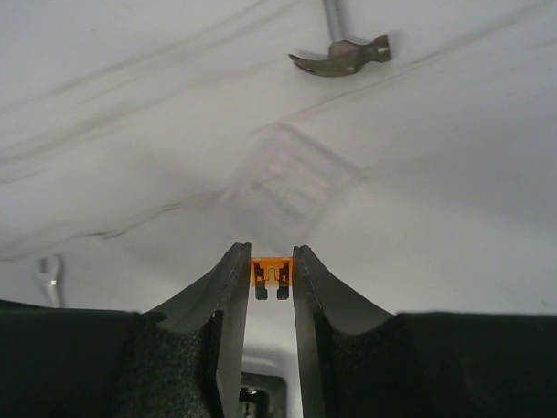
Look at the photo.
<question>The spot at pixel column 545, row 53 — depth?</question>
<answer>24.8 centimeters</answer>
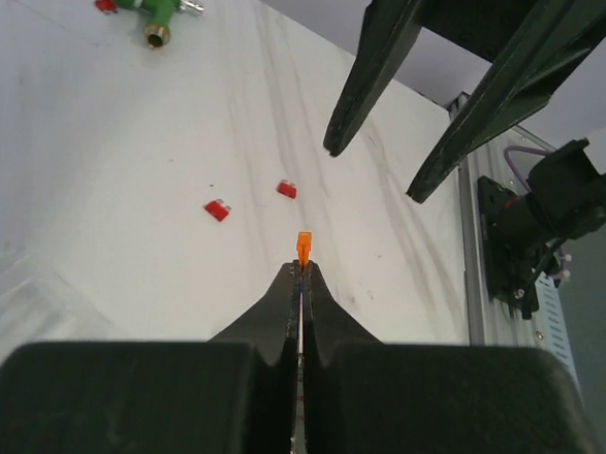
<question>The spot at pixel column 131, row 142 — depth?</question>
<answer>35.7 centimeters</answer>
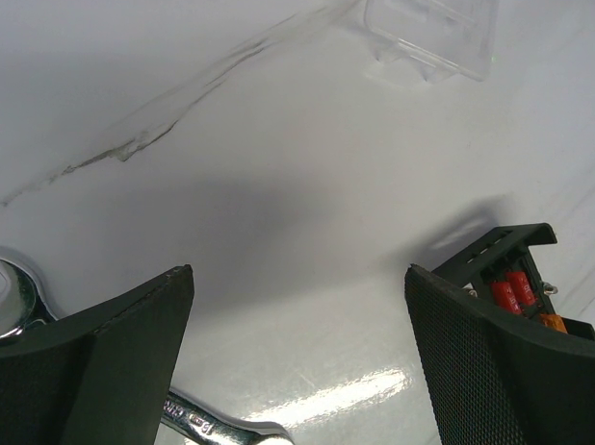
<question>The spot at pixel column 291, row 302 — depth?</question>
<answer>19.3 centimeters</answer>
